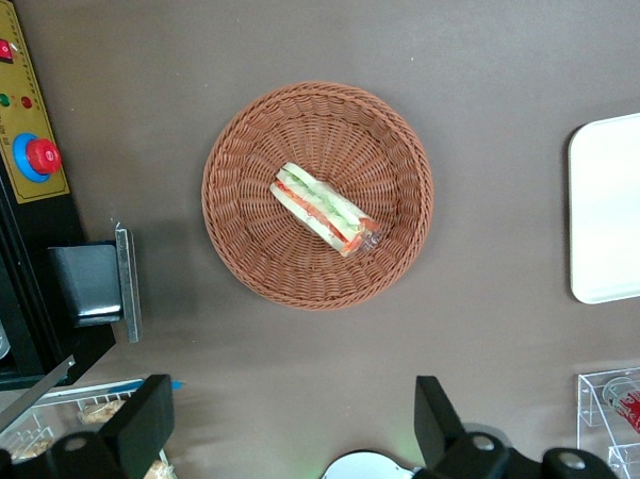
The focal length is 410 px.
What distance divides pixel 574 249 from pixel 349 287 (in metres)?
0.33

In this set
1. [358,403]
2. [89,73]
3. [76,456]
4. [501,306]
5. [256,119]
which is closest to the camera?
[76,456]

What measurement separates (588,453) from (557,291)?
59.6 centimetres

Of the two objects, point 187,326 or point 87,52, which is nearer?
point 87,52

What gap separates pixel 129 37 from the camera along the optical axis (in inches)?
20.92

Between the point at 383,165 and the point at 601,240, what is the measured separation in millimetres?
336

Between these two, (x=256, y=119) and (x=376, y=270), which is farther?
(x=376, y=270)

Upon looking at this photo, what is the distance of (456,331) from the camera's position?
636mm

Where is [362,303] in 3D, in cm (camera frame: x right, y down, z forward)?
(6.5, 9.8, 62.6)

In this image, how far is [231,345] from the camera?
2.138 ft

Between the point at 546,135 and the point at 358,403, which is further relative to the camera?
the point at 358,403

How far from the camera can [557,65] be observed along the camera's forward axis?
1.722 feet

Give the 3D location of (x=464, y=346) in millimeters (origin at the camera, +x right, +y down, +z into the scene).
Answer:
(229, 169, 642)

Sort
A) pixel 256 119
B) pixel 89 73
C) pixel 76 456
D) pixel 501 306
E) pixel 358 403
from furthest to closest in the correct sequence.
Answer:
1. pixel 358 403
2. pixel 501 306
3. pixel 89 73
4. pixel 256 119
5. pixel 76 456

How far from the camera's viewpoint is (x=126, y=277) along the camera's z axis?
524mm

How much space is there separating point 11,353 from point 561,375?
78.6 centimetres

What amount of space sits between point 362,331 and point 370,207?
20.1 cm

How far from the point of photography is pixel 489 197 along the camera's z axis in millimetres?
575

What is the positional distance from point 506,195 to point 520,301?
16.9 cm

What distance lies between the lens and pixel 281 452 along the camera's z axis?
27.97 inches

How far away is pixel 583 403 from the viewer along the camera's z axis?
667 mm

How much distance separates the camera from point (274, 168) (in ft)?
1.83

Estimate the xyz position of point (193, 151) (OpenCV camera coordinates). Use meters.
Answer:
(-0.172, -0.119, 0.568)
